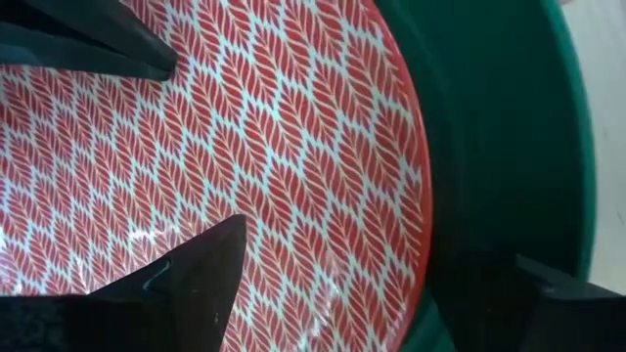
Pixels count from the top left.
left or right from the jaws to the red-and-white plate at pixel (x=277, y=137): left
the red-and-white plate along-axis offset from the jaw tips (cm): 1.1
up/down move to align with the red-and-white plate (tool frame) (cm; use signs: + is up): 2.9
